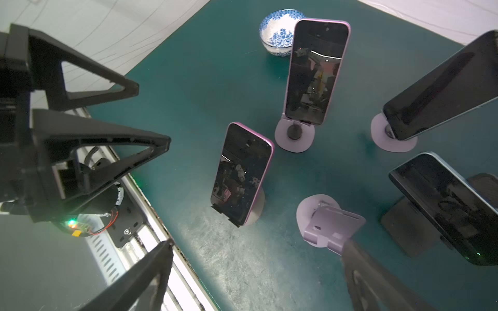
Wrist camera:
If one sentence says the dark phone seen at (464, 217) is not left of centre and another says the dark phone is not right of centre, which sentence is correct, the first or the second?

the first

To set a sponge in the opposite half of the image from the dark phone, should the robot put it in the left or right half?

left

